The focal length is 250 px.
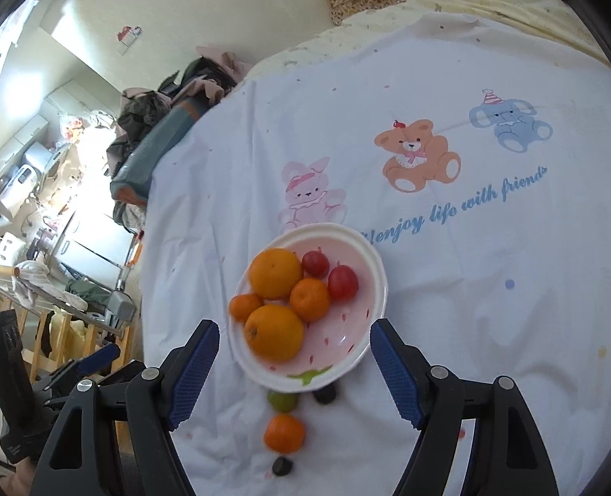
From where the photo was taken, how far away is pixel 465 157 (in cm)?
24.9

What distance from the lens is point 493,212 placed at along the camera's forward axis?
0.205 meters

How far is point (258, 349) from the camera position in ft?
0.780

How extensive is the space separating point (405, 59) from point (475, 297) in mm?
525

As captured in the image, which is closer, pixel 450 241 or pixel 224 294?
pixel 450 241

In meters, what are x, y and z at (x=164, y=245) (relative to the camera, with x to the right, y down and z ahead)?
(-0.296, -0.007, 0.470)

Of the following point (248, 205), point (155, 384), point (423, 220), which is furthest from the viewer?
point (248, 205)

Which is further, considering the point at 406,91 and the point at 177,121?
the point at 177,121

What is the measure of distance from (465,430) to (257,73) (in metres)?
1.005

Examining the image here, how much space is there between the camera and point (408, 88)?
0.359 metres

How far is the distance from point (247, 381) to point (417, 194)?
0.971 feet

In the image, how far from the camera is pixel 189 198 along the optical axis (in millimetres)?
494

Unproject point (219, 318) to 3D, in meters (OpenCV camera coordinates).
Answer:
(-0.120, 0.098, 0.326)

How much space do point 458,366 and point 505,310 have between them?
2.56 inches

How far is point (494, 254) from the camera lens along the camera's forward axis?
0.189 meters

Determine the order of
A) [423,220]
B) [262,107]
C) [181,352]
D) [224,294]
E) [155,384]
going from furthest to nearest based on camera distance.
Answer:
[262,107] → [224,294] → [423,220] → [181,352] → [155,384]

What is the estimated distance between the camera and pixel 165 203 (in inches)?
19.01

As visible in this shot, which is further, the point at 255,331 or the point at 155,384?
the point at 255,331

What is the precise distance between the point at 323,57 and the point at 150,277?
0.816m

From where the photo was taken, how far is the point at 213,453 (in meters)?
0.215

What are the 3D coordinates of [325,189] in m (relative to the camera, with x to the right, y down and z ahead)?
(0.029, -0.084, 0.354)

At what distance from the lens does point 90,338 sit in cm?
105.9

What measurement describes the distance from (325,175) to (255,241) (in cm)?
14.4
